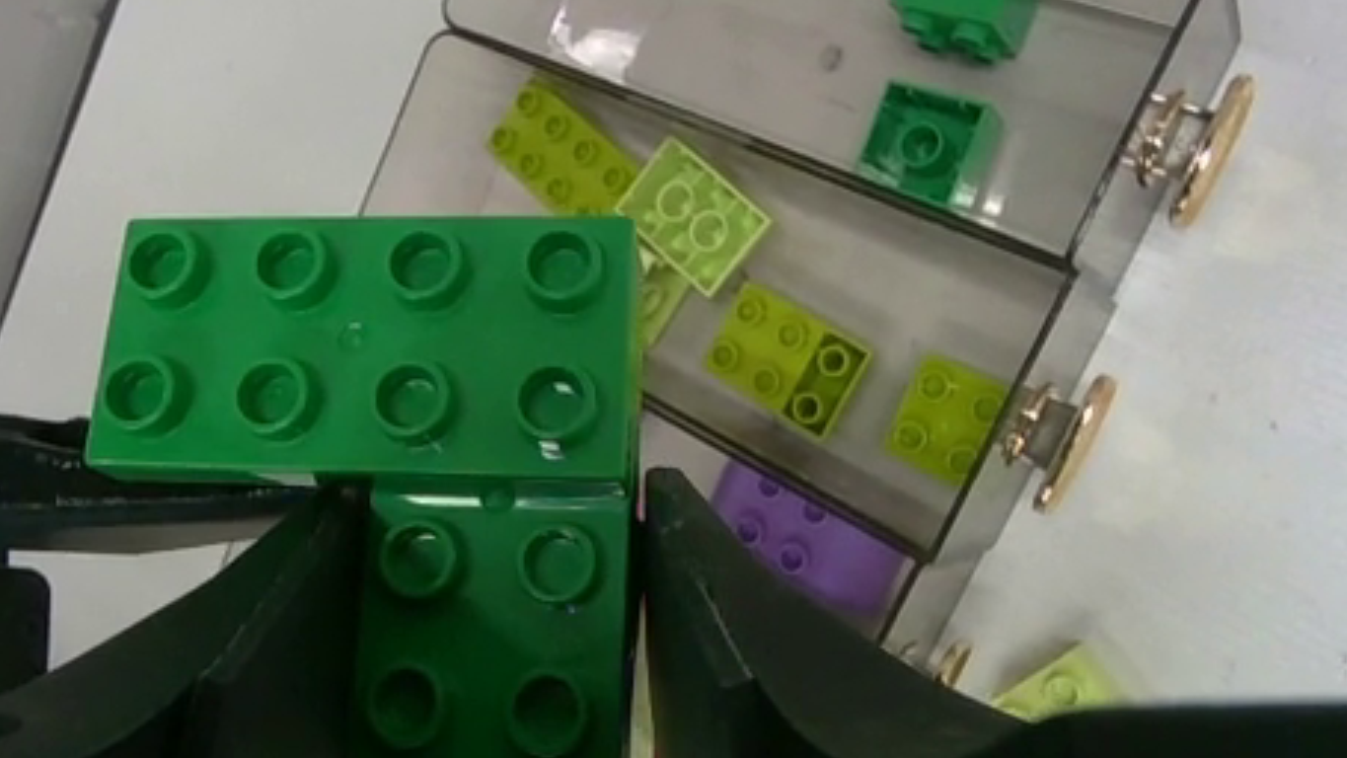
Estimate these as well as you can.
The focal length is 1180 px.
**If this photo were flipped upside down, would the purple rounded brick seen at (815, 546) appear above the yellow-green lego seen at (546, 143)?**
yes

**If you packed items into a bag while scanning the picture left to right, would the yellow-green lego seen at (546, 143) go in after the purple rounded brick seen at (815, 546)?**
no

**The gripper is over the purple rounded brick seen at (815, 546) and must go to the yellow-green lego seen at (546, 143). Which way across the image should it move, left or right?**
left

